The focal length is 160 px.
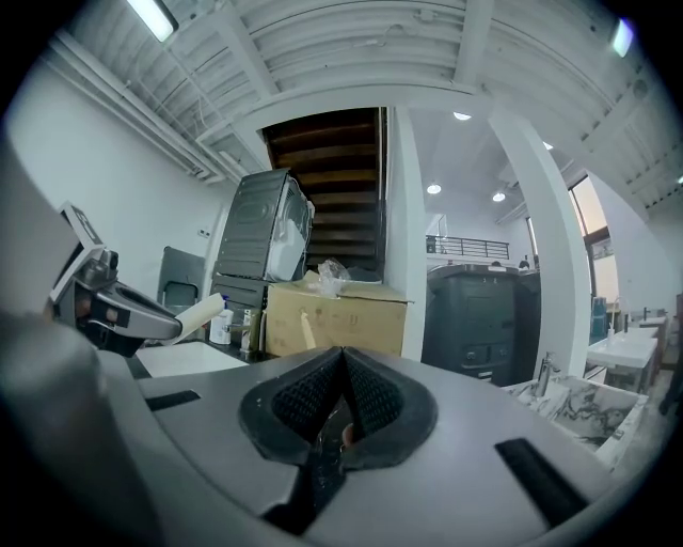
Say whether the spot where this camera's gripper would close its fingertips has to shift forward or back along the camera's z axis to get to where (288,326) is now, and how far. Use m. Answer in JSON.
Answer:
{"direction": "forward", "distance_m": 0.455}

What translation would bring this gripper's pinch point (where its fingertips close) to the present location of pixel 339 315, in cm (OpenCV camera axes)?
(-0.3, 9.8, 41.1)

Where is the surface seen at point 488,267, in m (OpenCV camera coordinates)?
(0.752, -0.011, 0.669)

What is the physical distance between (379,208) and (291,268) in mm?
1335

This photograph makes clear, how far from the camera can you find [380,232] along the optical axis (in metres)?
2.179

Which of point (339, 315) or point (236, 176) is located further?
point (236, 176)

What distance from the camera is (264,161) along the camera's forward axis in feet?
5.827

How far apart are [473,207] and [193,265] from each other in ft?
22.690

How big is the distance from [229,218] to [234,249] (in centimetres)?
28.6

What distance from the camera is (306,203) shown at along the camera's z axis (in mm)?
1410

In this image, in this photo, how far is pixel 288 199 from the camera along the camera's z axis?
3.642 ft

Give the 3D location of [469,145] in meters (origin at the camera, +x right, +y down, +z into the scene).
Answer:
(2.573, -2.531, 2.293)

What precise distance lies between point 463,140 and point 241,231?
13.292ft

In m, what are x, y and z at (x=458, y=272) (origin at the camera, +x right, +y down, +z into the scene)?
(0.617, 0.017, 0.756)

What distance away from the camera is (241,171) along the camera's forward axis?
6.227 ft

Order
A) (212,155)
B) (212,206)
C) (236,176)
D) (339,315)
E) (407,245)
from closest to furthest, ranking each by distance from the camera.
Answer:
(339,315) < (407,245) < (212,155) < (236,176) < (212,206)

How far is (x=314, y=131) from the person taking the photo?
4.440 ft

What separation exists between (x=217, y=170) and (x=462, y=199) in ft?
19.076

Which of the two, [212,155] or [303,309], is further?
[212,155]

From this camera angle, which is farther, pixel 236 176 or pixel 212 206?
pixel 212 206

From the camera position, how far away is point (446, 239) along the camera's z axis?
457.2 centimetres

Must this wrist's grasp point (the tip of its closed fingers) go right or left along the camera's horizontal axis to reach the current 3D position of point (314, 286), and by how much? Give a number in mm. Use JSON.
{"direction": "left", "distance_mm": 109}

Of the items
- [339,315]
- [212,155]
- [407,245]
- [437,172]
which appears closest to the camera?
[339,315]

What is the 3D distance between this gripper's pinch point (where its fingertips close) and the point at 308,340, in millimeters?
360

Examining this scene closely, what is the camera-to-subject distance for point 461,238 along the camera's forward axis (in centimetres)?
427.6

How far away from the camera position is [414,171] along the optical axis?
0.811 metres

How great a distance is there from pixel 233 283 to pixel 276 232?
1.501ft
